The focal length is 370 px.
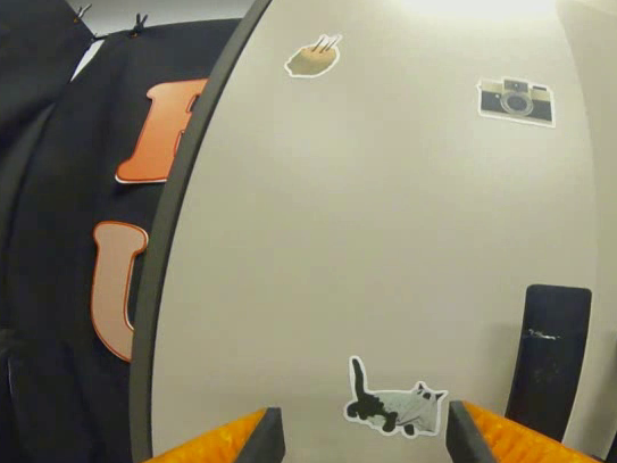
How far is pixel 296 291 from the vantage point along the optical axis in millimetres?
206

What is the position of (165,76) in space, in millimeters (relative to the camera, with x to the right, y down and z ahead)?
(-380, -447, 808)

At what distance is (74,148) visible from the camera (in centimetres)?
76.1

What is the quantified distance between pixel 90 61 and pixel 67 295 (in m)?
0.749

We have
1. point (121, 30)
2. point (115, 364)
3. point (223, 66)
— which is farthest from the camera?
point (121, 30)

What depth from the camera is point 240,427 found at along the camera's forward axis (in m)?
0.123

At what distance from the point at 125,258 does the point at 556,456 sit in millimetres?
770

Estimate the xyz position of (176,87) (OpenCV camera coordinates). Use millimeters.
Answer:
(-331, -396, 784)

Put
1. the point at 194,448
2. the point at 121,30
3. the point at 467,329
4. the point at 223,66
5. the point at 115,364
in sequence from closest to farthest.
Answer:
the point at 194,448
the point at 467,329
the point at 223,66
the point at 115,364
the point at 121,30

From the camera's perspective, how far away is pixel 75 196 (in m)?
0.745

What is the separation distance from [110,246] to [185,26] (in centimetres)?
71.6

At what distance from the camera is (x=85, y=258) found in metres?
0.715

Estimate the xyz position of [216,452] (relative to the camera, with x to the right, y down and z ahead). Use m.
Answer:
(-0.035, 0.085, 0.101)

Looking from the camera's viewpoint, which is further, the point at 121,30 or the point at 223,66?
the point at 121,30

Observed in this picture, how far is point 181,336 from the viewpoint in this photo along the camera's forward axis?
8.27 inches

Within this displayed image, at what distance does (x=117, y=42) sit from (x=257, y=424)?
1196 mm

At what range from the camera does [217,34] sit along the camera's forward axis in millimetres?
831

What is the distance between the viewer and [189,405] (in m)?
0.197

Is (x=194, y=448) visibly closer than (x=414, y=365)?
Yes

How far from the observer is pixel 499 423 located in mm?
105

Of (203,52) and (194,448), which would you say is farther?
(203,52)

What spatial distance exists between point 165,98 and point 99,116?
201 mm

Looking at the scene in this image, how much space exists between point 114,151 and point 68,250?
281 millimetres
